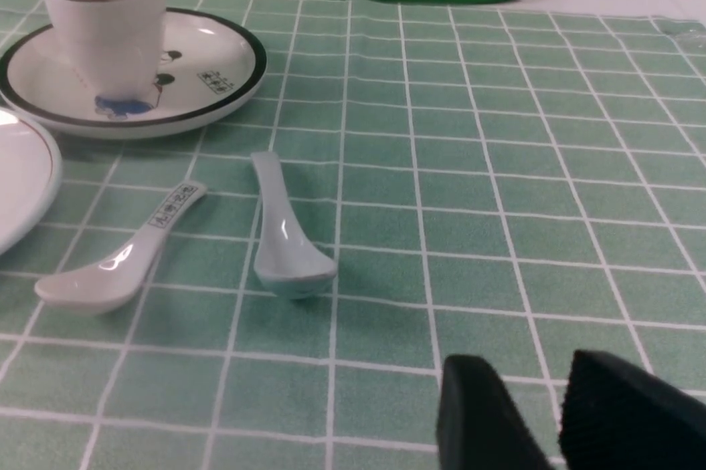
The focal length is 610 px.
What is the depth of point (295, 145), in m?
0.411
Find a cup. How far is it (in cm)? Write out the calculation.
Pixel: (105, 20)
Edges: (61, 45), (162, 45)
Size in the image = 162 - 61 = 101 px
Real size ≈ 6.4 cm
Distance from the camera = focal length * real size / size in the image = 610 * 6.4 / 101 = 38.7 cm
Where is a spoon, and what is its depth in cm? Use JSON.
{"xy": [87, 291], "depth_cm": 28.5}
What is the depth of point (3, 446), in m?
0.245
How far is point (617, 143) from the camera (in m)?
0.423
